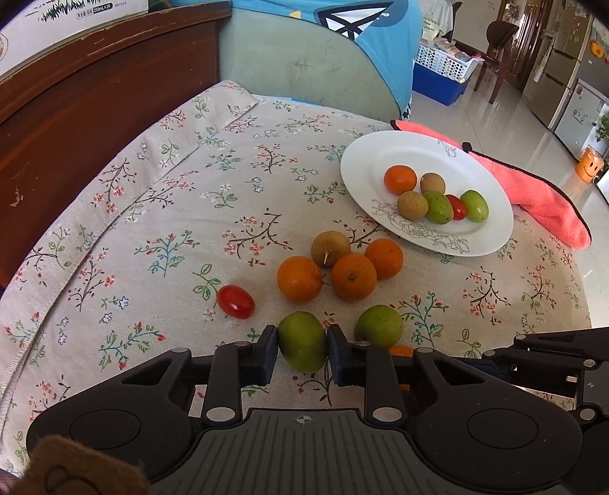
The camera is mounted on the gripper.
Tapping the brown fruit near (x=330, y=245) on its left side as the camera sees it: will that move the brown fruit near (x=330, y=245) away from the small red fruit near (x=457, y=205)?
a. yes
b. no
b
Moving a pointer leftward across the image, is the small red fruit near (x=457, y=205) reached after the orange fruit near (x=299, y=275)?
a. yes
b. no
b
